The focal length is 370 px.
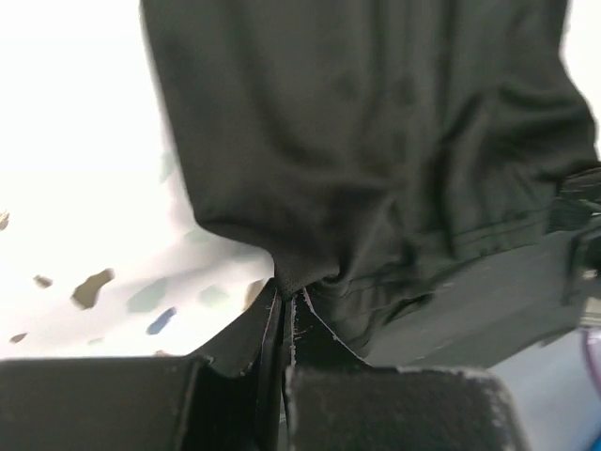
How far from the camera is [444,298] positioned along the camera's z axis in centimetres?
25.5

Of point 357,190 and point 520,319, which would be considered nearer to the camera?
point 357,190

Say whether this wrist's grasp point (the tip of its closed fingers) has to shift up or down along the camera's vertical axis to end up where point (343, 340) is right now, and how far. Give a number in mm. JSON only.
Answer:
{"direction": "down", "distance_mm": 43}

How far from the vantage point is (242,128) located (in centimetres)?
15.5

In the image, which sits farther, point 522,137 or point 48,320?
point 522,137

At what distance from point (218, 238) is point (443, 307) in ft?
0.56

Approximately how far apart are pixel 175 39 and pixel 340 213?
104mm

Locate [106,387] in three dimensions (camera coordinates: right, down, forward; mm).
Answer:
(-17, 14, 32)

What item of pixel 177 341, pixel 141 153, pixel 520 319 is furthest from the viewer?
pixel 520 319

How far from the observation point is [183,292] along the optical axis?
0.17 meters

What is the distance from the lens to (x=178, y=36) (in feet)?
0.44

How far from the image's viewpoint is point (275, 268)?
0.559ft

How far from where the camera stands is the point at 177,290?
0.17 metres

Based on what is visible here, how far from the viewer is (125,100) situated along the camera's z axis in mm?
133

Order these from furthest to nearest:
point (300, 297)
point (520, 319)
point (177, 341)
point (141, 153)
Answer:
point (520, 319), point (177, 341), point (141, 153), point (300, 297)

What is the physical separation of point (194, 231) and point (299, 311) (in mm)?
75

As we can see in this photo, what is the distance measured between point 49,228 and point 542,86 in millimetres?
265

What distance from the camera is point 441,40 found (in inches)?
7.34

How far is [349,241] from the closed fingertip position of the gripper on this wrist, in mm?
53

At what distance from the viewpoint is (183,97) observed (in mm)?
141

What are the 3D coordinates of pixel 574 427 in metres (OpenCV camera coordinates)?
(0.339, 0.253, 0.460)

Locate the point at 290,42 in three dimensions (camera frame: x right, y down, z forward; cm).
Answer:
(-0.7, -7.7, 15.2)

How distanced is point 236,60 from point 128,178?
0.06 m

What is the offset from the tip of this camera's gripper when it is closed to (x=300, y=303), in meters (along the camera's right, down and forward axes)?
(0.006, -0.001, -0.034)

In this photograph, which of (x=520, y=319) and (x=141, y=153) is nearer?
(x=141, y=153)

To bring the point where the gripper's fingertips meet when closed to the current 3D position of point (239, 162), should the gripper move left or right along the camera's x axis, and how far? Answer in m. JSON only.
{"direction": "left", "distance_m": 0.021}

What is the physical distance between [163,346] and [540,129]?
25.0 centimetres
